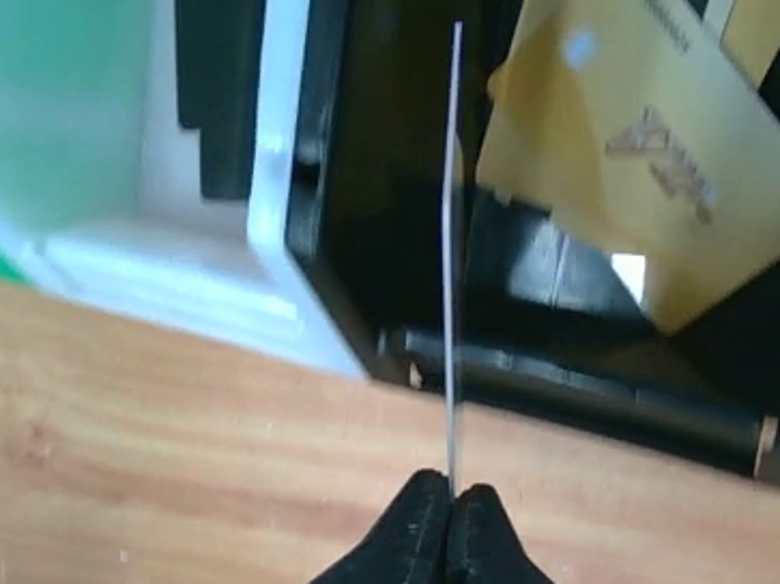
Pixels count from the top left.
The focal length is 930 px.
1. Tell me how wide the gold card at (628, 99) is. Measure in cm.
The physical width of the gold card at (628, 99) comes out to 5.4 centimetres.
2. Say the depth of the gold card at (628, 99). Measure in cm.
In this image, the depth of the gold card at (628, 99) is roughly 23.6 centimetres.
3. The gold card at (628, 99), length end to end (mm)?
The physical length of the gold card at (628, 99) comes to roughly 85 millimetres.
